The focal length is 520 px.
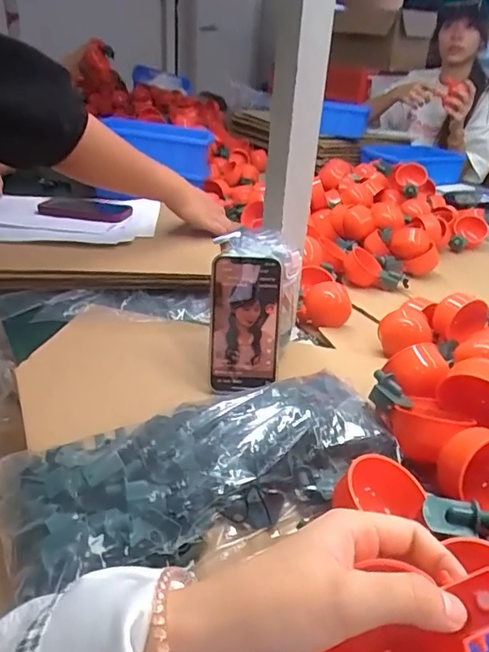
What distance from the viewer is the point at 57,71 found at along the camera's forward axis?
0.600 meters

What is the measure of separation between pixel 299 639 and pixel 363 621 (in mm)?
26

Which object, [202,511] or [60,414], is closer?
[202,511]

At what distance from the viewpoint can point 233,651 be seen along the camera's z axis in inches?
8.09

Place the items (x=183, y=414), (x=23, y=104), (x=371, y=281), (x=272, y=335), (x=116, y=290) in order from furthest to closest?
(x=371, y=281) → (x=116, y=290) → (x=23, y=104) → (x=272, y=335) → (x=183, y=414)

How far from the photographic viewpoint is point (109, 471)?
38.2cm

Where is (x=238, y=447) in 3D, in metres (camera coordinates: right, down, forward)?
(-0.004, 0.093, 0.395)

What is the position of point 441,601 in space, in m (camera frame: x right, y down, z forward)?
(0.080, 0.111, 0.209)

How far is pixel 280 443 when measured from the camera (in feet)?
1.320

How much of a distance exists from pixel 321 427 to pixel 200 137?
2.815 feet

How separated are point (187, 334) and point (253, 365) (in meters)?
0.130

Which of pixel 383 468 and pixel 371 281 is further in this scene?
pixel 371 281

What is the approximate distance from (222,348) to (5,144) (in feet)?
1.520

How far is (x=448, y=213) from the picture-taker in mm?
1078

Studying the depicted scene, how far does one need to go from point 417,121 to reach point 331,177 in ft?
3.101

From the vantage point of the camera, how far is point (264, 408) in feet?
1.421

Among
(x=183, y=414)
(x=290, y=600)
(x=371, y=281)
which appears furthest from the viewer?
(x=371, y=281)

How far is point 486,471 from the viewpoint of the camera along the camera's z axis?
0.379 m

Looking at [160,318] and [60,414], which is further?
[160,318]

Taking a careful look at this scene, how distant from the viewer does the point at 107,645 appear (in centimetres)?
21.3

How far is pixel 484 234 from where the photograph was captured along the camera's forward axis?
3.453ft

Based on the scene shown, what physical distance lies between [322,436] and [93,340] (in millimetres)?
331

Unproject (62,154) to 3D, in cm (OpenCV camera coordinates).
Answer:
(-25.6, -24.2, 73.0)
